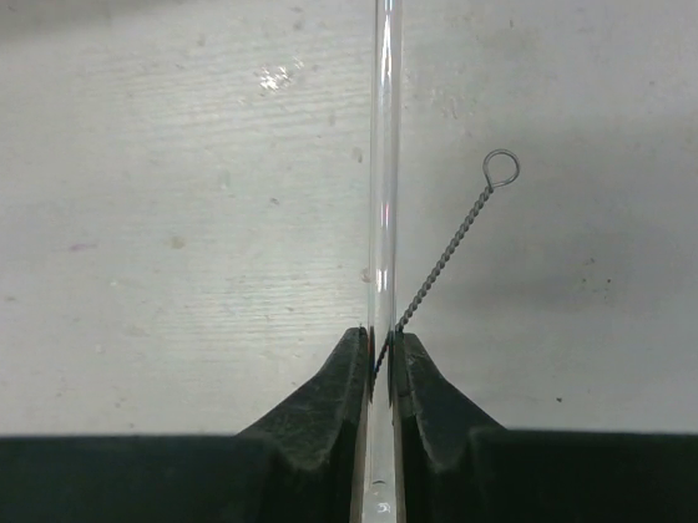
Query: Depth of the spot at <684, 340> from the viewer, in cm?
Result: 20.3 cm
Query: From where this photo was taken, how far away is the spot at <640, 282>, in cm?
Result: 20.1 cm
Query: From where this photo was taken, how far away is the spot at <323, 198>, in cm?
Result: 21.2 cm
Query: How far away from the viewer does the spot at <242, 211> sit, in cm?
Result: 21.8 cm
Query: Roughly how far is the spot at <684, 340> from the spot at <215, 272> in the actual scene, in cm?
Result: 19.1 cm
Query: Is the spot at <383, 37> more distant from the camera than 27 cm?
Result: No
